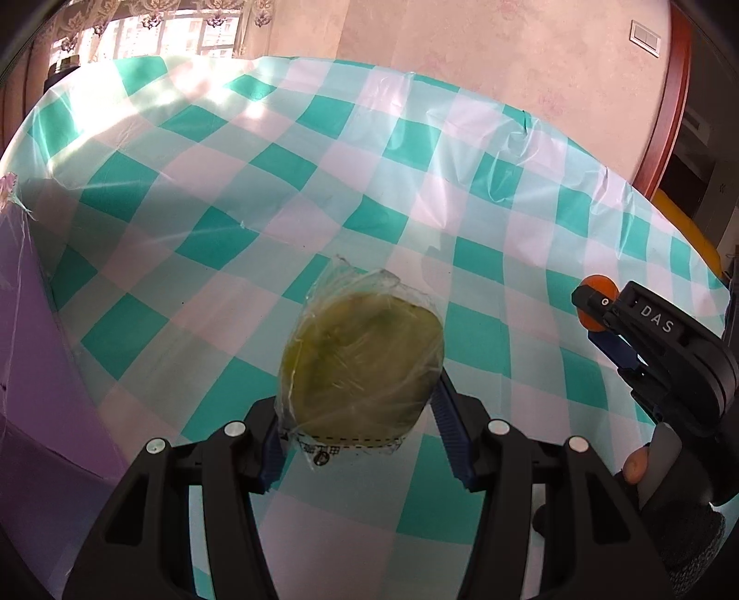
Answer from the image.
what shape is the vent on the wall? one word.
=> rectangular
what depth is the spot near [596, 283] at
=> 16.5 centimetres
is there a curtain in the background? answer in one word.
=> yes
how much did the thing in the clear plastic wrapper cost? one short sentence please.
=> i can't tell its price from the photo.
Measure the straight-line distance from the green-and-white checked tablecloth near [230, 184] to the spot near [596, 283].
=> 31.0 centimetres
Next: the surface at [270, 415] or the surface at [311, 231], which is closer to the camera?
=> the surface at [270, 415]
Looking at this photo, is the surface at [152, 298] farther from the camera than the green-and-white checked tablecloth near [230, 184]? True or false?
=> false
